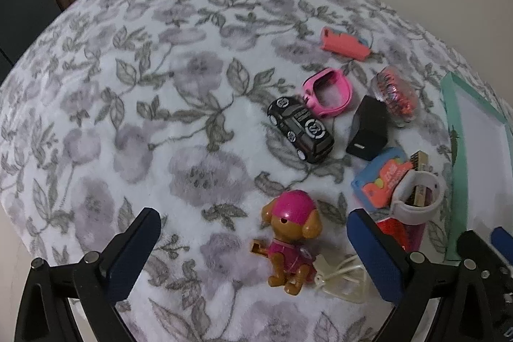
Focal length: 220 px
> What should the robot do to move the black charger cube near 368,132 to where the black toy car near 310,137 is? Give the distances along the camera's left/right, up/down and forward/back.
5.2 centimetres to the left / 0.5 centimetres down / 1.0 centimetres forward
> Is the black toy car more than 5 centimetres wide from edge to edge?
no
